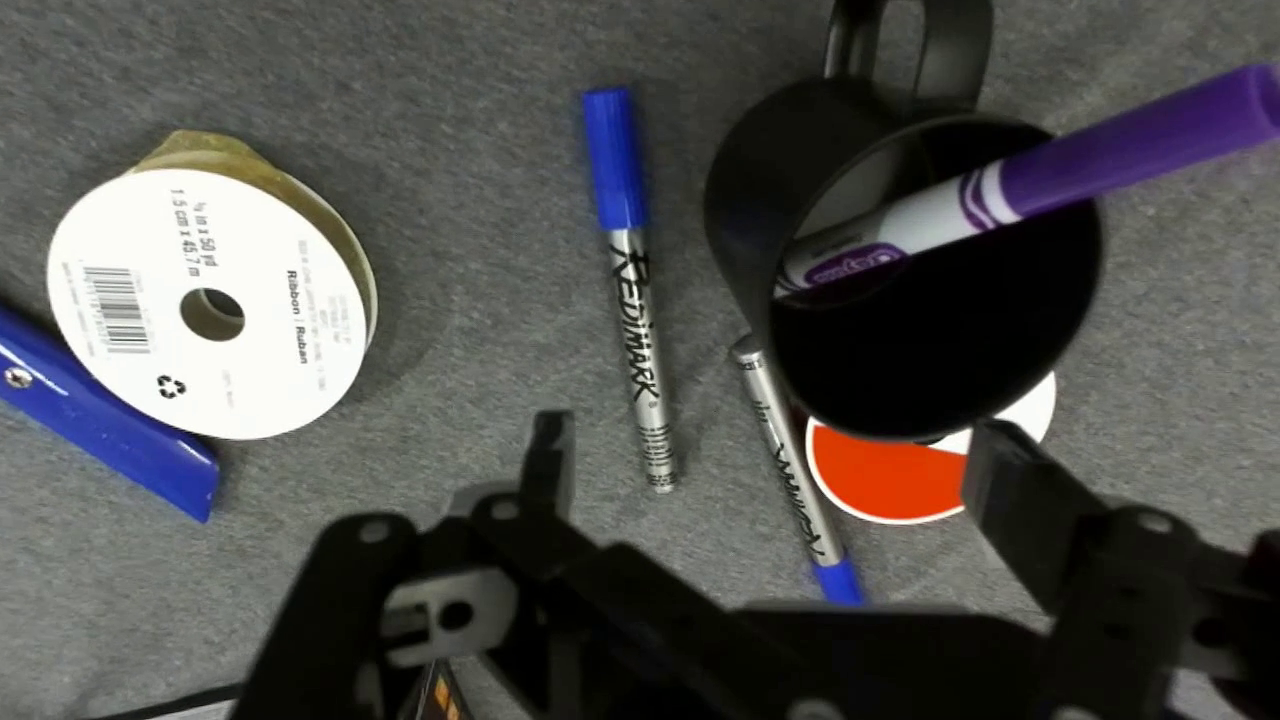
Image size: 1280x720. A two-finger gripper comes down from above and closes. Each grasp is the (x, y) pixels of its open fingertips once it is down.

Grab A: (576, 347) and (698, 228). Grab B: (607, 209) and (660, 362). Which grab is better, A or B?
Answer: A

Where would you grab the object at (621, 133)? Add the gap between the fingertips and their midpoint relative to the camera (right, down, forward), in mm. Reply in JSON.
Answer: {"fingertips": [[591, 318], [680, 303]], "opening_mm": 36, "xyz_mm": [-1, -21, 291]}

